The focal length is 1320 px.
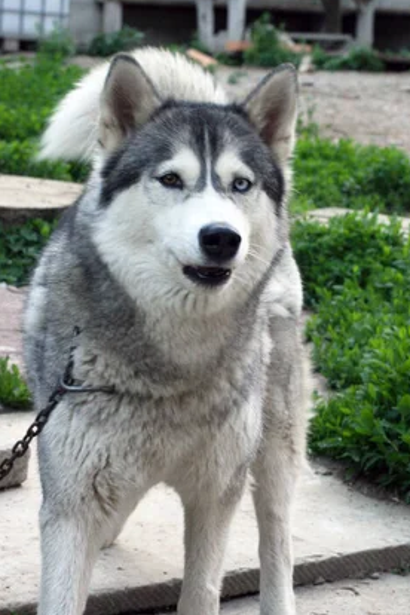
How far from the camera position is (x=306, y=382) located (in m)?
4.08

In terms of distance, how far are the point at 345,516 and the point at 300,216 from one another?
3.07 metres

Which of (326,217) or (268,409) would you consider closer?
(268,409)

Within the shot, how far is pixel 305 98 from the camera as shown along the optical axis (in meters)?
11.9

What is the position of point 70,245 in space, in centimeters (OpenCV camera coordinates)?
(-35, -16, 341)

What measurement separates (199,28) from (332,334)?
1026 centimetres

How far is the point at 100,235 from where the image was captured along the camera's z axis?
321 cm

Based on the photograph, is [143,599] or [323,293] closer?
[143,599]

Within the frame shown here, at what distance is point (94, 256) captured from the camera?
3.27 metres

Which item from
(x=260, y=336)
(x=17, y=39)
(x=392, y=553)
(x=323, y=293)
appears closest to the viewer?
(x=260, y=336)

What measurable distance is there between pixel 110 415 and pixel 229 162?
0.67 metres

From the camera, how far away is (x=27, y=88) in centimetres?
1027

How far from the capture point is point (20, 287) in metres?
6.81

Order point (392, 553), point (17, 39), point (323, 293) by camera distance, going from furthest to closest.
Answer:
1. point (17, 39)
2. point (323, 293)
3. point (392, 553)

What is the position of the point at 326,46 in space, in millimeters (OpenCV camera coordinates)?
(1425, -3068, 15580)

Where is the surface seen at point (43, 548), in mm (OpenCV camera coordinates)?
(-387, 580, 3169)

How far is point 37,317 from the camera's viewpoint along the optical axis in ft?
11.5

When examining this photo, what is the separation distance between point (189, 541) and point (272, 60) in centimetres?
1087

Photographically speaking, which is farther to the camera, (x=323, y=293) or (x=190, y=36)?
(x=190, y=36)

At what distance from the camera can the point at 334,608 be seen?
13.2 ft

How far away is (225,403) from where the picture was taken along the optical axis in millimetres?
3277

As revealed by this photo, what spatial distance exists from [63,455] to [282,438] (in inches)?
35.0

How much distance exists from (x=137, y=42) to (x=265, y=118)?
11620 millimetres
